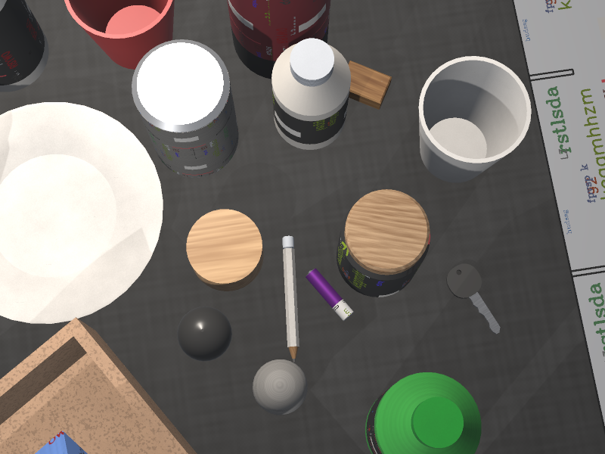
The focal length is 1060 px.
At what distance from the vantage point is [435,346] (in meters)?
0.80

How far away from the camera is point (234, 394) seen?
0.79 metres

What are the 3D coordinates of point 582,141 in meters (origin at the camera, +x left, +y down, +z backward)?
(-0.409, -0.125, -1.553)

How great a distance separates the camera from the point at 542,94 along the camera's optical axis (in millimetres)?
1568

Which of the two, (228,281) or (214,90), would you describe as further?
(228,281)

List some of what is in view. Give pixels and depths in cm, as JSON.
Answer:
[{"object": "bottle", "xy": [310, 94], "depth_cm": 73.6}, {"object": "can", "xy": [187, 107], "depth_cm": 70.8}]

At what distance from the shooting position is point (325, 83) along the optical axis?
0.73 meters

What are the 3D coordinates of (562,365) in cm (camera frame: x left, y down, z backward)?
(-19.4, 10.4, -79.4)

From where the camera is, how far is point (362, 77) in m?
0.83

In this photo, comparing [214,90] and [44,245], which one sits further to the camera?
[44,245]

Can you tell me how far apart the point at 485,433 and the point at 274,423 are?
0.15m

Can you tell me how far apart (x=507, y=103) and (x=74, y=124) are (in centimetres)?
32.7

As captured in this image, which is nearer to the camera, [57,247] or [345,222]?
[345,222]

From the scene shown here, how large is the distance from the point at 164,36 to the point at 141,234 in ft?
0.49

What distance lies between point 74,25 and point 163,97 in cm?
18.4

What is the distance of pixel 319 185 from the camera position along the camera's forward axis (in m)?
0.82

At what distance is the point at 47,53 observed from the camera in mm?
841

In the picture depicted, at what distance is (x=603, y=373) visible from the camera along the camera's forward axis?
147.9cm
